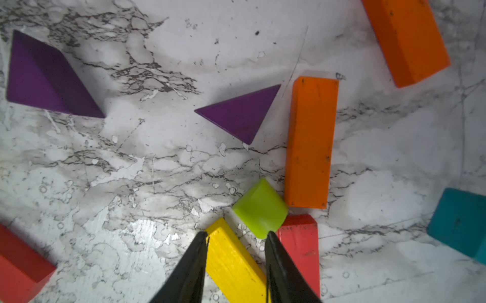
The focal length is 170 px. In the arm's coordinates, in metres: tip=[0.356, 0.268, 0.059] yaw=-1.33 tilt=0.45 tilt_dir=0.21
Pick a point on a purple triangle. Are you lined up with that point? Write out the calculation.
Purple triangle: pixel (238, 115)
Going straight down, the gripper lands at: (237, 220)
Gap right in the picture ≈ 0.000 m
Gap up in the picture ≈ 0.070 m
Picture right, in the arm's axes = (cos(yaw), sin(yaw)) = (cos(-1.33), sin(-1.33)) = (0.238, -0.971)
Picture up, in the arm's axes = (-sin(yaw), cos(yaw)) = (0.971, 0.238)
Move = gap right · picture right + gap up · picture up = 0.000 · (0.238, -0.971) + 0.070 · (0.971, 0.238) = (0.068, 0.017) m
Goal = tip + move = (0.356, 0.268) + (0.068, 0.017) = (0.424, 0.285) m
Distance to move = √(0.068² + 0.017²) = 0.070 m
Lined up (within 0.02 m)? 0.070 ≥ 0.02, so no
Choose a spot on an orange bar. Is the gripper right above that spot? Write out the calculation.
Orange bar: pixel (314, 95)
Going straight down, the gripper lands at: (237, 220)
Gap right in the picture ≈ 0.054 m
Gap up in the picture ≈ 0.086 m
Picture right, in the arm's axes = (cos(yaw), sin(yaw)) = (cos(-1.33), sin(-1.33)) = (0.238, -0.971)
Picture up, in the arm's axes = (-sin(yaw), cos(yaw)) = (0.971, 0.238)
Move = gap right · picture right + gap up · picture up = 0.054 · (0.238, -0.971) + 0.086 · (0.971, 0.238) = (0.096, -0.032) m
Goal = tip + move = (0.356, 0.268) + (0.096, -0.032) = (0.452, 0.236) m
Distance to move = √(0.096² + (-0.032)²) = 0.101 m
Lined up (within 0.02 m)? 0.101 ≥ 0.02, so no
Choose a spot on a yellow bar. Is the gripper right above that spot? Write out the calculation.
Yellow bar: pixel (237, 275)
Going straight down, the gripper lands at: (237, 220)
Gap right in the picture ≈ -0.001 m
Gap up in the picture ≈ -0.040 m
Picture right, in the arm's axes = (cos(yaw), sin(yaw)) = (cos(-1.33), sin(-1.33)) = (0.238, -0.971)
Picture up, in the arm's axes = (-sin(yaw), cos(yaw)) = (0.971, 0.238)
Move = gap right · picture right + gap up · picture up = -0.001 · (0.238, -0.971) + (-0.040) · (0.971, 0.238) = (-0.039, -0.009) m
Goal = tip + move = (0.356, 0.268) + (-0.039, -0.009) = (0.317, 0.259) m
Distance to move = √((-0.039)² + (-0.009)²) = 0.040 m
Lined up (within 0.02 m)? 0.040 ≥ 0.02, so no
